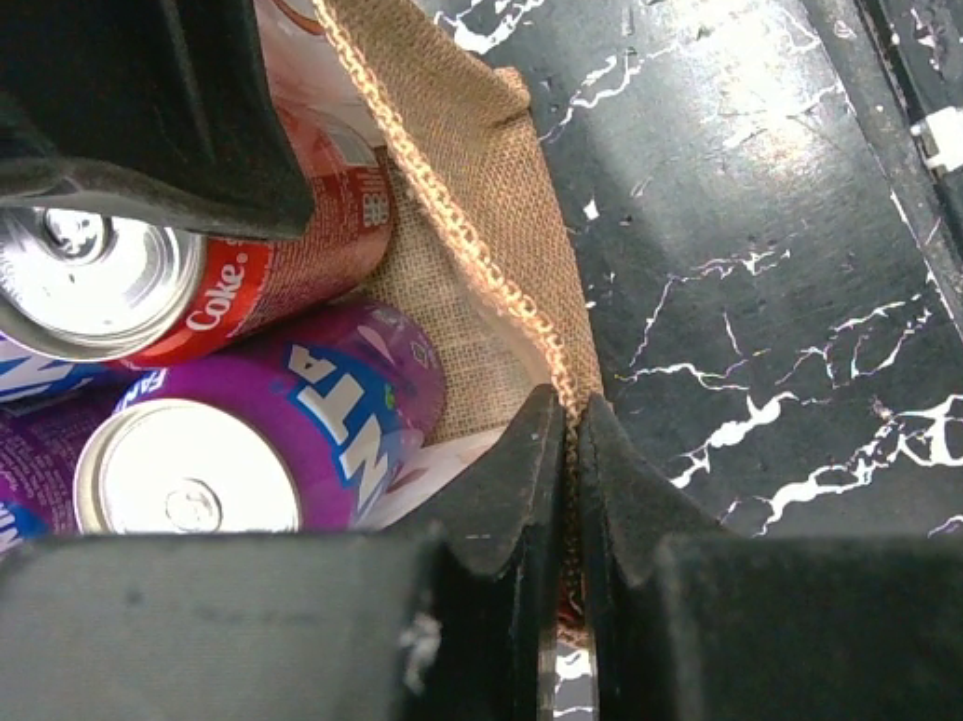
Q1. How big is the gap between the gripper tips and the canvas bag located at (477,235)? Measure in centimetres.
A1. 4.2

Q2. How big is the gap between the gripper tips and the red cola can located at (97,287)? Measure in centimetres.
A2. 10.4

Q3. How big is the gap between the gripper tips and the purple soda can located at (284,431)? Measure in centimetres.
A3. 6.8

